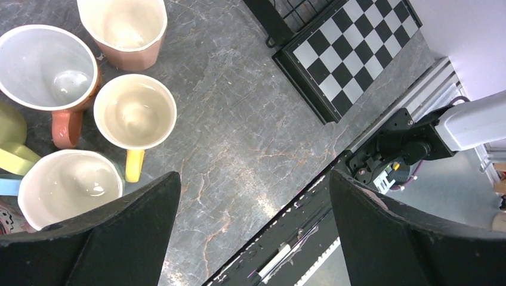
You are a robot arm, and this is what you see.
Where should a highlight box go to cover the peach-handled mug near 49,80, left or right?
left
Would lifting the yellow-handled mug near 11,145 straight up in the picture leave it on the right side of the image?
no
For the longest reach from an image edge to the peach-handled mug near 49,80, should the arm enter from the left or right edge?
right
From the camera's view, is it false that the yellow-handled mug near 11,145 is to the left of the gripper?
no
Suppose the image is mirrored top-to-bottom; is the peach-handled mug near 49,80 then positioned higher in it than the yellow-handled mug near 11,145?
no
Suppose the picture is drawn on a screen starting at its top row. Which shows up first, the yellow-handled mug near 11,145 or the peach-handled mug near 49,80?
the peach-handled mug
